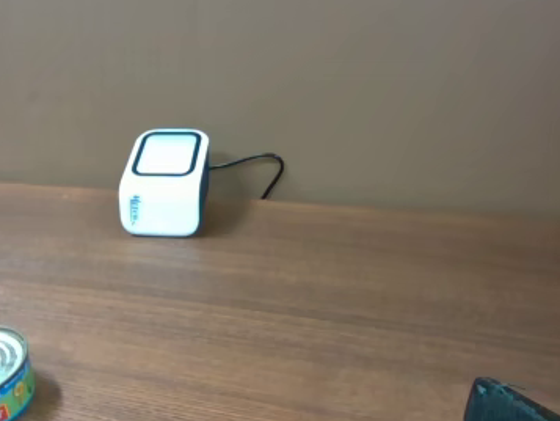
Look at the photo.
Checking point column 360, row 84 against point column 217, row 346, the farther from the camera turns out to be point column 360, row 84.
As for point column 418, row 167 and point column 440, row 409, the farther away is point column 418, row 167.
The nearer to the camera, of point column 87, row 363 and point column 206, row 256, is point column 87, row 363.
Along the camera's viewing axis, point column 112, row 401 is 33 cm out.
